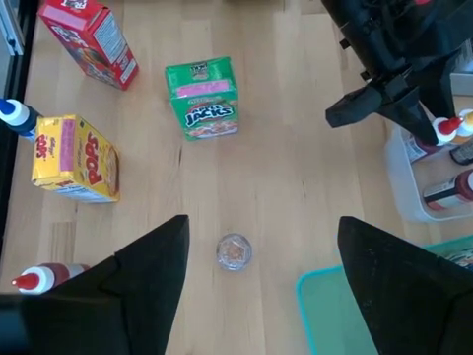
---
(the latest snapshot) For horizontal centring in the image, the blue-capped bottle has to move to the right.
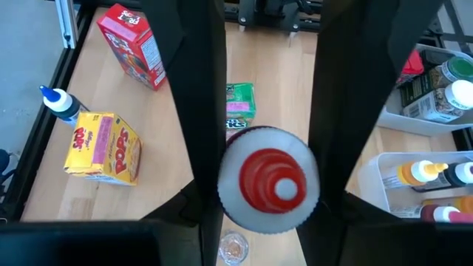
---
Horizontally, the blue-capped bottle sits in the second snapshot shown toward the left.
